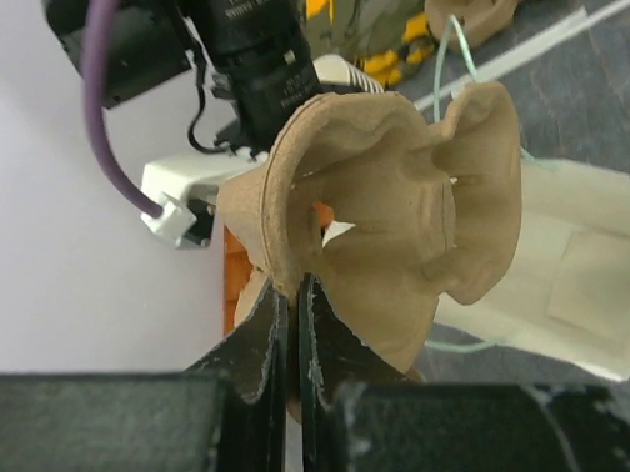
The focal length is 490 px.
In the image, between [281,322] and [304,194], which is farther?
[304,194]

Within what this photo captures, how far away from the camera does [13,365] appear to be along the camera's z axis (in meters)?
0.63

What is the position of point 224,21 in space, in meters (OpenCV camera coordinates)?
(-0.047, -0.112, 0.251)

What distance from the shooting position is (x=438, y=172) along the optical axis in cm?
19.7

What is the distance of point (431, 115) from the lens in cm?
69.8

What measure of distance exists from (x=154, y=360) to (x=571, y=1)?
0.77 meters

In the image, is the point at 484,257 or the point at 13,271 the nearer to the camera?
the point at 484,257

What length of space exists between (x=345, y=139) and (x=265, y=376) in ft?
0.31

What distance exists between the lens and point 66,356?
684 millimetres

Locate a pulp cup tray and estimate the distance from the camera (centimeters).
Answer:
(394, 209), 18.8 centimeters

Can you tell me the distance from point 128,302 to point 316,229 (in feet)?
2.19

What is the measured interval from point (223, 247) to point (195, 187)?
2.153 ft

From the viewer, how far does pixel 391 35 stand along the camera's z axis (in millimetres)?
739

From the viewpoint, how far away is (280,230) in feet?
0.41

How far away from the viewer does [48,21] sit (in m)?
0.22

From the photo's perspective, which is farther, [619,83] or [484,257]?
[619,83]

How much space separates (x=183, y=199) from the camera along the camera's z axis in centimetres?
26.6

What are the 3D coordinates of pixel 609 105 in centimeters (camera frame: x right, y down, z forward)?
(32.6, -14.5, 54.3)
